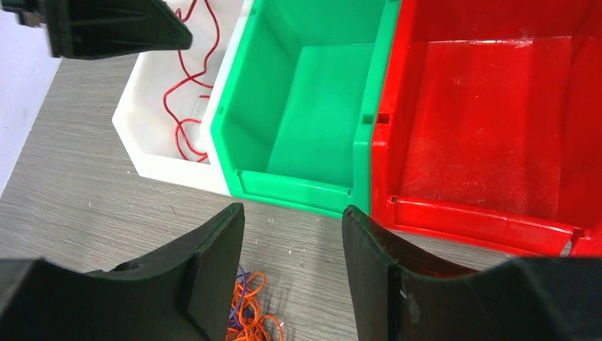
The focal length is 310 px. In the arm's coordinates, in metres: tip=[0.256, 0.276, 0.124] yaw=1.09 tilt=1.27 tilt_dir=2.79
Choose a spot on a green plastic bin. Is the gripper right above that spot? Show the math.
Green plastic bin: pixel (293, 123)
Where the gripper would land: (350, 242)
Offset right in the picture ~ -0.045 m
Offset up in the picture ~ 0.114 m
Picture right, in the arm's axes = (cos(yaw), sin(yaw)) = (cos(1.09), sin(1.09)) = (0.462, 0.887)
Picture up, in the arm's axes = (-sin(yaw), cos(yaw)) = (-0.887, 0.462)
Move = offset right * picture right + offset up * picture up = -0.045 * (0.462, 0.887) + 0.114 * (-0.887, 0.462) = (-0.122, 0.013) m
New position = tip + move = (0.256, 0.276) + (-0.122, 0.013) = (0.134, 0.289) m
Length of the move = sqrt((-0.122)**2 + 0.013**2) = 0.123 m
Lined up (within 0.02 m)? 0.123 >= 0.02, so no
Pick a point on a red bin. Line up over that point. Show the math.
Red bin: pixel (488, 136)
Where the gripper would land: (350, 242)
Offset right in the picture ~ 0.109 m
Offset up in the picture ~ 0.068 m
Picture right, in the arm's axes = (cos(yaw), sin(yaw)) = (cos(1.09), sin(1.09)) = (0.462, 0.887)
Picture up, in the arm's axes = (-sin(yaw), cos(yaw)) = (-0.887, 0.462)
Move = offset right * picture right + offset up * picture up = 0.109 * (0.462, 0.887) + 0.068 * (-0.887, 0.462) = (-0.010, 0.128) m
New position = tip + move = (0.256, 0.276) + (-0.010, 0.128) = (0.246, 0.404) m
Length of the move = sqrt((-0.010)**2 + 0.128**2) = 0.128 m
Lined up before moving (within 0.02 m)? 0.128 >= 0.02, so no
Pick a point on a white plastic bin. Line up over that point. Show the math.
White plastic bin: pixel (145, 124)
Where the gripper would land: (350, 242)
Offset right in the picture ~ -0.185 m
Offset up in the picture ~ 0.120 m
Picture right, in the arm's axes = (cos(yaw), sin(yaw)) = (cos(1.09), sin(1.09)) = (0.462, 0.887)
Picture up, in the arm's axes = (-sin(yaw), cos(yaw)) = (-0.887, 0.462)
Move = offset right * picture right + offset up * picture up = -0.185 * (0.462, 0.887) + 0.120 * (-0.887, 0.462) = (-0.192, -0.109) m
New position = tip + move = (0.256, 0.276) + (-0.192, -0.109) = (0.064, 0.167) m
Length of the move = sqrt((-0.192)**2 + (-0.109)**2) = 0.221 m
Lined up before moving (within 0.02 m)? 0.221 >= 0.02, so no
